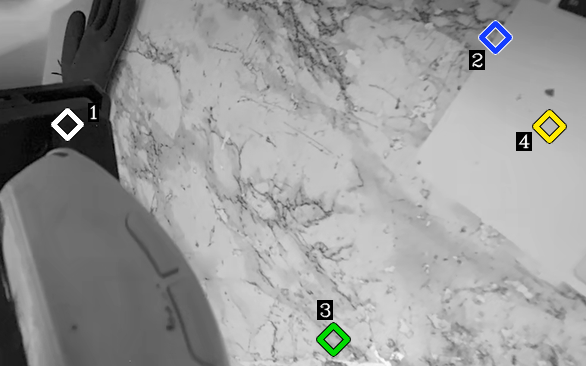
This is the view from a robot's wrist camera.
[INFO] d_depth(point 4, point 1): 0.12 meters
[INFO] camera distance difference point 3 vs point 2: 0.05 meters
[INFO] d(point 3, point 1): 0.23 meters
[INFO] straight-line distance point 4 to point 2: 0.05 meters
